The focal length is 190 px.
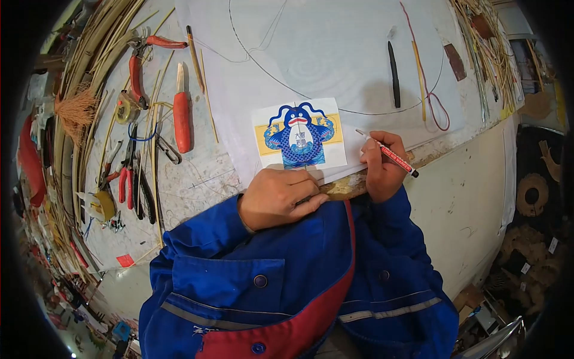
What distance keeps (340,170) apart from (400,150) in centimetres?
11.8

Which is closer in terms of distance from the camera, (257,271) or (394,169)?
(257,271)

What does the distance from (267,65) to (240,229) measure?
274 millimetres

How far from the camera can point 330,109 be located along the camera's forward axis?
0.30 meters

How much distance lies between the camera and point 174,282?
0.16 meters

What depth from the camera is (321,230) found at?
246mm

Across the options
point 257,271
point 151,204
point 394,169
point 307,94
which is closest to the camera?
point 257,271

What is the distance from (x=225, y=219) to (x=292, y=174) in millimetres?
127

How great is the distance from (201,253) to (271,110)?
0.880 feet

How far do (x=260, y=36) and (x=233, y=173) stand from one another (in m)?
0.26

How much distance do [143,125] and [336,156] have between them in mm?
388

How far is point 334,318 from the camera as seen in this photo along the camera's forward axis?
0.13 metres

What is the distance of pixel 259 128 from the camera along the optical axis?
0.988 ft

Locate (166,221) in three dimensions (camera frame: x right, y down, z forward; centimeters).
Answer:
(-28.5, 9.8, 33.8)

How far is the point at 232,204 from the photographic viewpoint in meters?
0.29

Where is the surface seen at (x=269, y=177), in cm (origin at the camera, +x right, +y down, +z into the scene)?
(-3.4, 0.0, 26.9)

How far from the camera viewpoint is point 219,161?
1.022ft

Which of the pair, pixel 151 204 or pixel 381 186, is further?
pixel 151 204

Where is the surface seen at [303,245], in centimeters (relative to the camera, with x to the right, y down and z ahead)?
(1.3, 8.6, 22.6)

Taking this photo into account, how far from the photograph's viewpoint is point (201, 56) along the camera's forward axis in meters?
0.26

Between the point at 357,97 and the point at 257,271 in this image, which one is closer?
the point at 257,271

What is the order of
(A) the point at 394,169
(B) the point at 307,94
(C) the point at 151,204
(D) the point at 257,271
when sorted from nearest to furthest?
(D) the point at 257,271 < (A) the point at 394,169 < (B) the point at 307,94 < (C) the point at 151,204

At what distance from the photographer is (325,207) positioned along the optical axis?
0.30 metres
